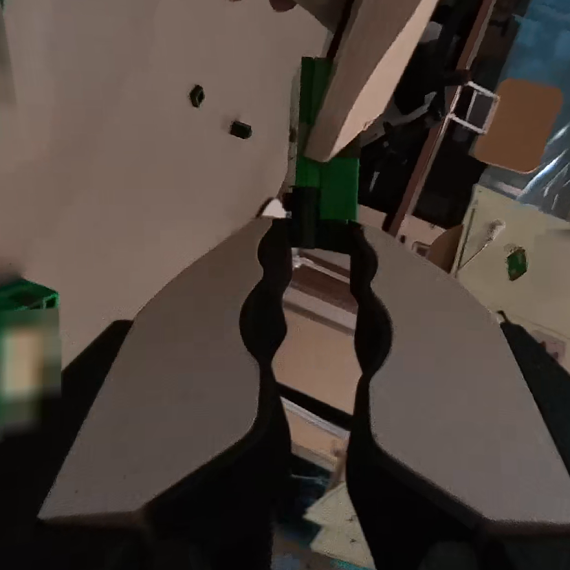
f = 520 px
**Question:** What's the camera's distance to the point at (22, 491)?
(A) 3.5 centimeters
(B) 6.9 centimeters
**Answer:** (B)

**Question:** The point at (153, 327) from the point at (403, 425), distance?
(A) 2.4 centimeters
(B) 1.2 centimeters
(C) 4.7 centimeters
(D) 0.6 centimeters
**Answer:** (C)

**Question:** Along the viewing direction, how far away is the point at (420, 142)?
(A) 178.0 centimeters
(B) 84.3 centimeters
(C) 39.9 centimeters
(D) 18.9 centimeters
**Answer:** (A)

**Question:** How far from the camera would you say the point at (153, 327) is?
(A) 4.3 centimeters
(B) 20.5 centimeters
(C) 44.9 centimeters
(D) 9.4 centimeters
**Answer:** (D)

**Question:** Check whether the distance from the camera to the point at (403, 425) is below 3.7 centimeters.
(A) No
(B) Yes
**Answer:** (A)

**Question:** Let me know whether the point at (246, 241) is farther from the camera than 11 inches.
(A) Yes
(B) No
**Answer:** (B)

